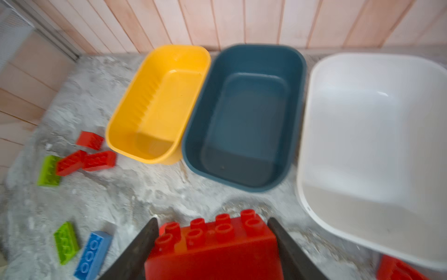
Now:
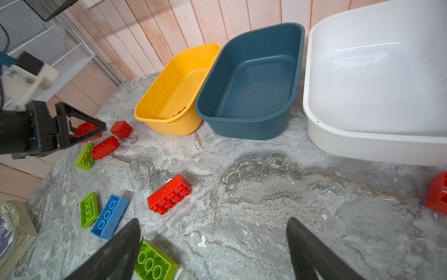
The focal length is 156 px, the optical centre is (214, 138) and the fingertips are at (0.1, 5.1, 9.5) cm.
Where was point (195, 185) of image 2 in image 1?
[183, 227]
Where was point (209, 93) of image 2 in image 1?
[197, 126]
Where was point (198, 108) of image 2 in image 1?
[186, 154]
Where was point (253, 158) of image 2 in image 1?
[240, 204]
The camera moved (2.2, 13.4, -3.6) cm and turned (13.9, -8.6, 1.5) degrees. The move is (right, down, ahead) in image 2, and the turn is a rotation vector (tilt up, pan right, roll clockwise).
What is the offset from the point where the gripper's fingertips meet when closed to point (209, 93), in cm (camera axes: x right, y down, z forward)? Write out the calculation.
In image 1: (197, 126)
Lens distortion: small
Without the rotation = (197, 126) rotated by (-13.9, 8.6, -1.5) degrees = (221, 164)
Shift in y = 164 − 93 = 71 px
Pixels from centre = 164 − 138 = 26 px
Depth = (focal length × move down − pixels from centre × move ahead) ÷ shift = (156 × 13.4 − 26 × (-3.6)) ÷ 71 = (2090.4 − (-93.6)) ÷ 71 = 2184 ÷ 71 = 30.8 cm
Right of the camera ≈ -1.0 cm
Down from the camera ≈ -8.1 cm
Offset = (right, down, depth) − fingertips = (-1.0, -8.1, 30.8) − (0.1, 5.1, 9.5) = (-1.1, -13.2, 21.3) cm
Between the fingers? no
